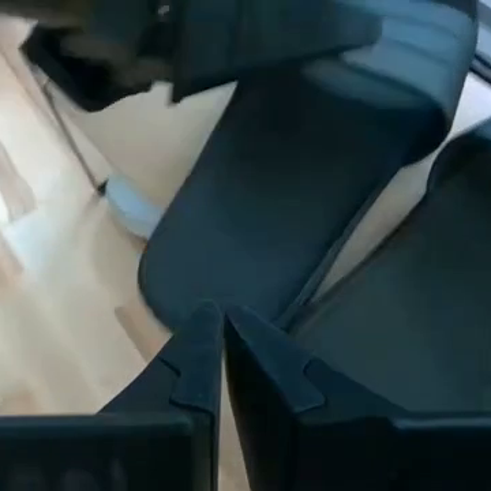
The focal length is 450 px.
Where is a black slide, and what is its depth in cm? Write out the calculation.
Location: (322, 128)
Edges: (236, 91), (369, 204)
Span in pixels = sqrt((369 - 236)^2 + (204 - 91)^2) = 175 px
Real span: about 8.4 cm
Depth = focal length * real span / span in pixels = 450 * 8.4 / 175 = 21.6 cm
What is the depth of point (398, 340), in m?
0.20
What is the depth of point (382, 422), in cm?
3.7
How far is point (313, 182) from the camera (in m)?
0.21
